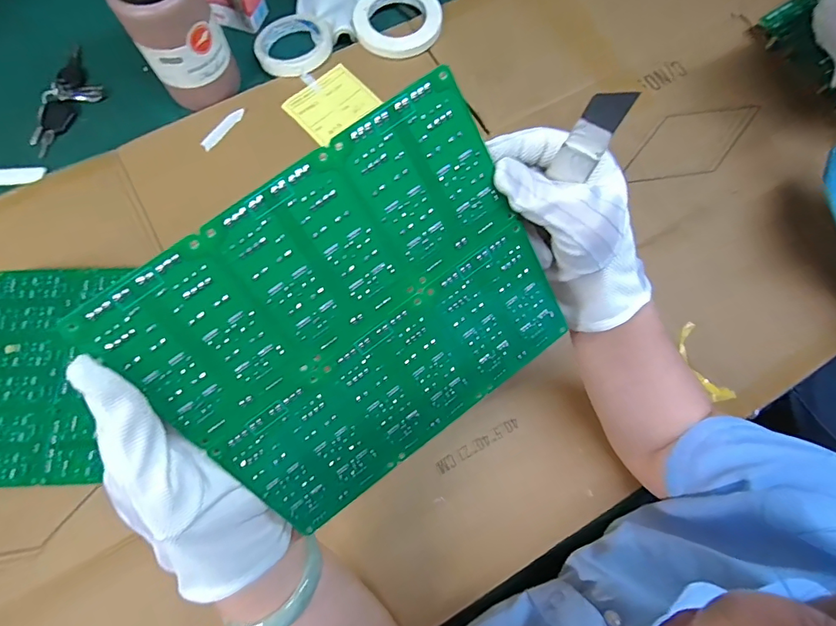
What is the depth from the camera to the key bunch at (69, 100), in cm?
55.9
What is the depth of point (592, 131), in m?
0.22
